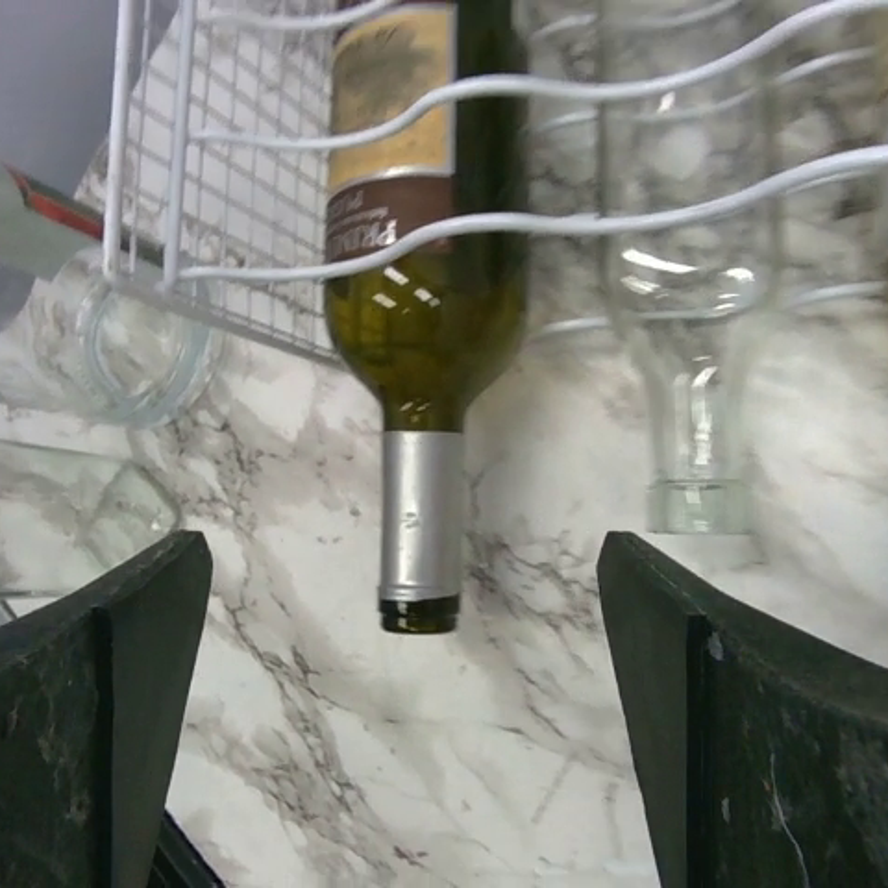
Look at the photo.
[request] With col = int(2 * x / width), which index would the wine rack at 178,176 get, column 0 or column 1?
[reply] column 0
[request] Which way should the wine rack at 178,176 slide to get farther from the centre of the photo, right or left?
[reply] left
